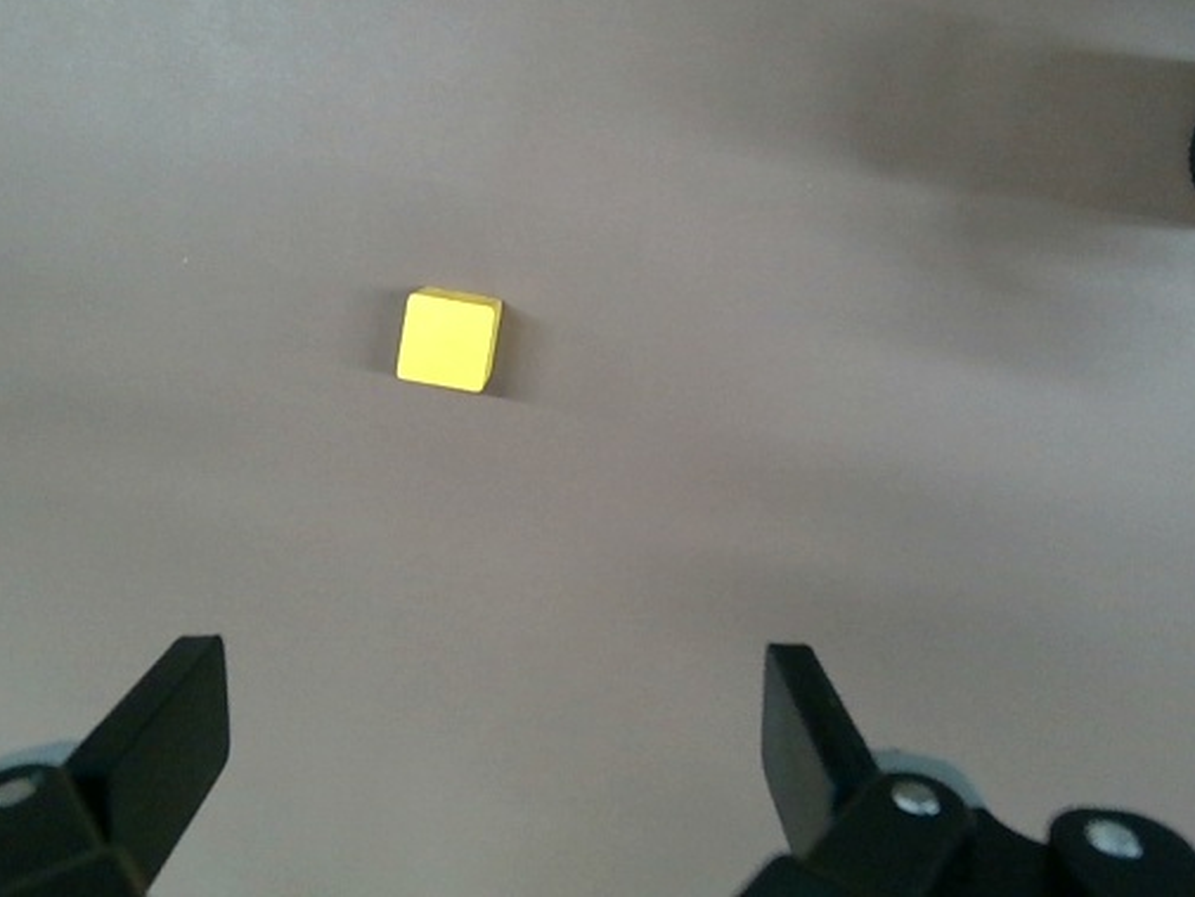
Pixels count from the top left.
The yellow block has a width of 0.053 m.
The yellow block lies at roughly 0.513 m from the camera.
